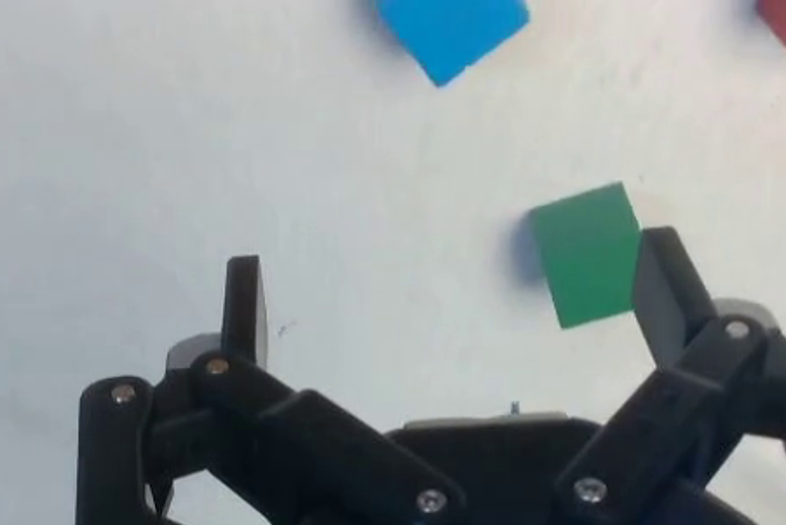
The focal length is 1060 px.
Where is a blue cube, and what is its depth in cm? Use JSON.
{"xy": [448, 25], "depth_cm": 46.1}
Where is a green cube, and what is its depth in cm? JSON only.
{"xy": [588, 234], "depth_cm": 55.4}
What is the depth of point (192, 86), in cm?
53.5
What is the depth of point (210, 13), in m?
0.511
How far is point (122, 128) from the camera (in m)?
0.550
